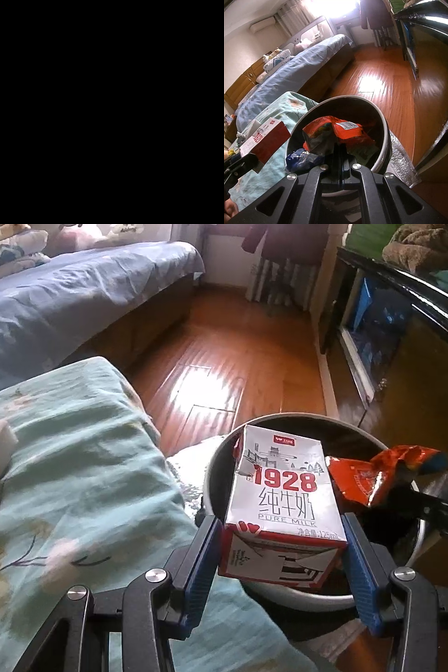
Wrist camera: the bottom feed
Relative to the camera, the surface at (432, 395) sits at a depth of 35.1 centimetres.
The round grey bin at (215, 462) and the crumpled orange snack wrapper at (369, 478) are 12.5 centimetres apart.
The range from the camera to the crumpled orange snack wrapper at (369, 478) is 18.1 centimetres.
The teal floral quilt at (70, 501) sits 18.5 centimetres from the camera.
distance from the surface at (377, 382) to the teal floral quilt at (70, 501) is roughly 69.4 centimetres
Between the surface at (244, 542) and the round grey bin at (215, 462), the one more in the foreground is the surface at (244, 542).
